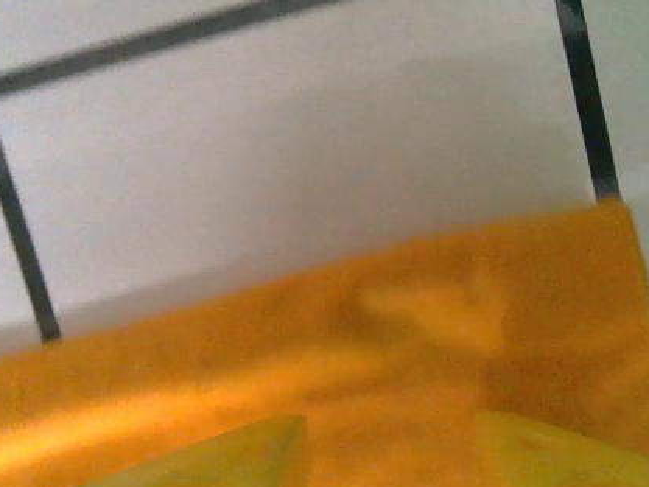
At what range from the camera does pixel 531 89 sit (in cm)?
9.4

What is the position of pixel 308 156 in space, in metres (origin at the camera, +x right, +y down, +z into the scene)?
(-0.002, -0.014, 0.102)

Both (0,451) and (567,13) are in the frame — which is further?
(0,451)

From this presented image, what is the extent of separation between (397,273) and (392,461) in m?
0.033

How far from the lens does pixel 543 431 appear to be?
80mm

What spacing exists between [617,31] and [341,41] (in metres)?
0.043

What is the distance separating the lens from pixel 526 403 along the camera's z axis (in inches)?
3.94

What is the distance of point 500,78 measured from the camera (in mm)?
95

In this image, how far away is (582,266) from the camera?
9.6cm

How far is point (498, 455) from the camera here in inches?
2.93

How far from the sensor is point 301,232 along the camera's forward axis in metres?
0.105

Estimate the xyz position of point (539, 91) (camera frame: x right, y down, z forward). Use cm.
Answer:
(3.4, -2.4, 9.4)

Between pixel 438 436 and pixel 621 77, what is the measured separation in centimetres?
6.6

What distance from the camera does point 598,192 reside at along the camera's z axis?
9.5 centimetres

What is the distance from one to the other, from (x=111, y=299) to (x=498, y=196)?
0.229ft

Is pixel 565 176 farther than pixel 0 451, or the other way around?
pixel 0 451

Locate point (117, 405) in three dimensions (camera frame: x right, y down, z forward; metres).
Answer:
(-0.036, 0.028, 0.112)

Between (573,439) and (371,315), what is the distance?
37 millimetres

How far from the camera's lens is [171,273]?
110mm

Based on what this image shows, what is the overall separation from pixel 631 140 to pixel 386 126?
39 millimetres
